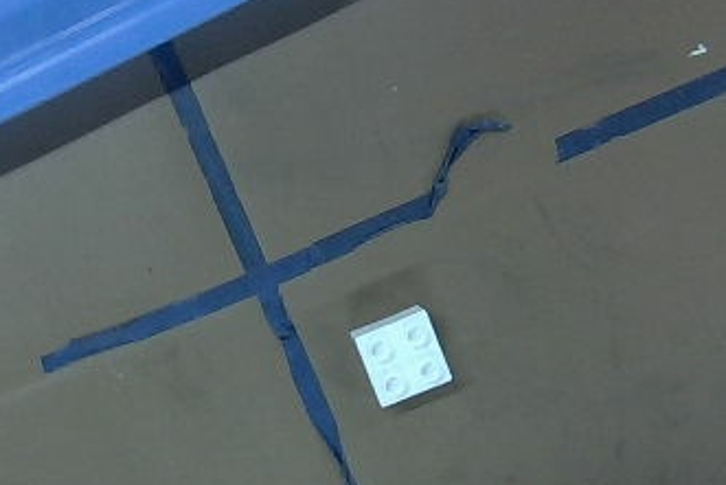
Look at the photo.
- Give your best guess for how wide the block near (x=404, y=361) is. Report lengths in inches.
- 1.3in
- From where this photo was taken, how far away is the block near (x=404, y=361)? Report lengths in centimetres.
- 42.4cm
